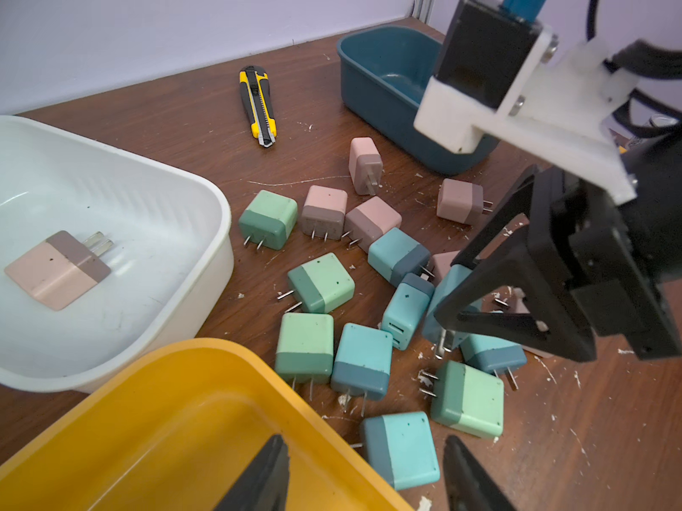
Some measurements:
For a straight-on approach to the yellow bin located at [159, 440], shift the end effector 13.2 centimeters left and 8.5 centimeters down.
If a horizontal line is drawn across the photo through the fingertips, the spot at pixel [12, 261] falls above it.
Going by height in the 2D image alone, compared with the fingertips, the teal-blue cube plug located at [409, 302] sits higher.
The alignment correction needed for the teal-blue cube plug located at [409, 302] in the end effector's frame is 3.8 centimeters right and 3.0 centimeters down.
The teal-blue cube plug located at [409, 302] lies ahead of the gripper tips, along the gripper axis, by 13.0 centimeters.
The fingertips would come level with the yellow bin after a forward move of 6.0 centimeters.
